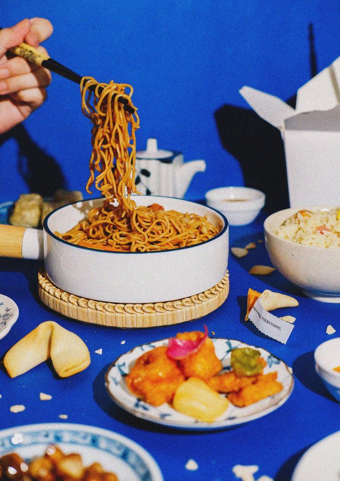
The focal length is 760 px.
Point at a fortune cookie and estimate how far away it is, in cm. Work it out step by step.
Position in the image: (46, 349)
Edges: (5, 355), (87, 349)
Apparent size = √((87 − 5)² + (355 − 349)²) = 82 px
Physical size ≈ 7.0 cm
Depth = focal length × physical size ÷ apparent size = 760 × 7.0 ÷ 82 = 64.9 cm
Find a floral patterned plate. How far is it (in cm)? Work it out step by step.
Position in the image: (186, 420)
Edges: (108, 390), (291, 388)
Apparent size = √((291 − 108)² + (390 − 388)²) = 183 px
Physical size ≈ 14.0 cm
Depth = focal length × physical size ÷ apparent size = 760 × 14.0 ÷ 183 = 58.1 cm
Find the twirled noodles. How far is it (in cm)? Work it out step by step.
Position in the image: (122, 184)
Edges: (87, 77), (148, 250)
Apparent size = √((148 − 87)² + (250 − 77)²) = 183 px
Physical size ≈ 18.6 cm
Depth = focal length × physical size ÷ apparent size = 760 × 18.6 ÷ 183 = 77.2 cm
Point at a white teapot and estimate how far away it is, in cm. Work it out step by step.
Position in the image: (164, 171)
Edges: (136, 167), (203, 172)
Apparent size = √((203 − 136)² + (172 − 167)²) = 67 px
Physical size ≈ 9.2 cm
Depth = focal length × physical size ÷ apparent size = 760 × 9.2 ÷ 67 = 104.4 cm
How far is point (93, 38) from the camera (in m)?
1.09
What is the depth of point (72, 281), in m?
0.71
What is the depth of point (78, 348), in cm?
65.1
